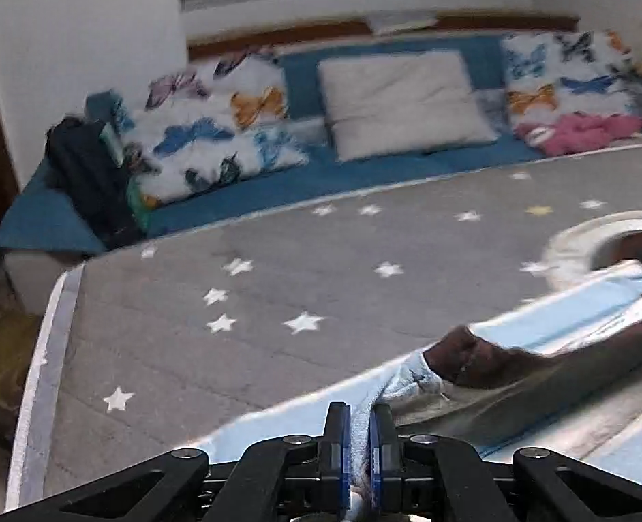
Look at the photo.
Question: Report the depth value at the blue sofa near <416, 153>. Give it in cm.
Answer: 175.7 cm

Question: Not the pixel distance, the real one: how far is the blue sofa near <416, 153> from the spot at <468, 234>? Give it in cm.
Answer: 131.3 cm

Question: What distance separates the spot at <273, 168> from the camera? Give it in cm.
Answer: 168.9 cm

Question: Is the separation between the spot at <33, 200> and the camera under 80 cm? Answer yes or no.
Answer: no

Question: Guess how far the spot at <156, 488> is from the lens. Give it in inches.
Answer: 3.1 in

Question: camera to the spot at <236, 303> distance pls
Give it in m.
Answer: 0.441 m

